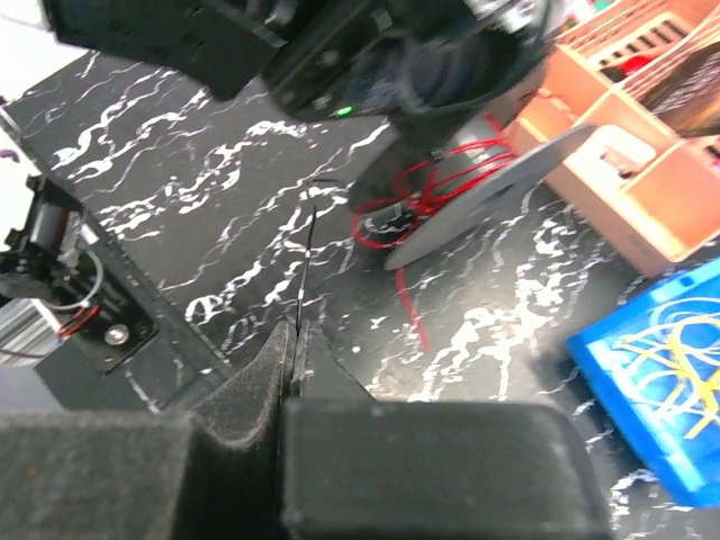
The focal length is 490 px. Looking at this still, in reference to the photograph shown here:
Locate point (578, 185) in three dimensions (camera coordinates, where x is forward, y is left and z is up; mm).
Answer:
(521, -225, 88)

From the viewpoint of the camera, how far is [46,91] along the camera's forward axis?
0.569 metres

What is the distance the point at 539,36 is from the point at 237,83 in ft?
0.465

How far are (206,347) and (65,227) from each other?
0.540 feet

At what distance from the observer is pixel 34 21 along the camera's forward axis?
0.515 feet

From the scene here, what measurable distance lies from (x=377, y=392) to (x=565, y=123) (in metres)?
0.337

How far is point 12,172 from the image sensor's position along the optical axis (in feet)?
1.096

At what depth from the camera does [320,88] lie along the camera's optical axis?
0.191 meters

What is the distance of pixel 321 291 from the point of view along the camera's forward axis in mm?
487

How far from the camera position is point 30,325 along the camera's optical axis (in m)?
0.454

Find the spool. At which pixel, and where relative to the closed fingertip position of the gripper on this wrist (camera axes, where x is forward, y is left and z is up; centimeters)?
(487, 191), offset (20.2, -10.8, 7.4)

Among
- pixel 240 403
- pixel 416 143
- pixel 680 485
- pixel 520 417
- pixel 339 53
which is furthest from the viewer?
pixel 680 485

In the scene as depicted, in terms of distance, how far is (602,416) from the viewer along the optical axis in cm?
45.6

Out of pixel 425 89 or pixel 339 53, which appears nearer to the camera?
pixel 339 53

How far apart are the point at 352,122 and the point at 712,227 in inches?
14.94

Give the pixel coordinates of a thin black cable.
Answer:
(307, 259)

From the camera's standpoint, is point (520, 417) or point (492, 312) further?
point (492, 312)

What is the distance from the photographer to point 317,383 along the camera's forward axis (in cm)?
9.2

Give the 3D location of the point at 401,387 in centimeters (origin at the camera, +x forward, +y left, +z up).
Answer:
(45.4, -3.7, -10.9)
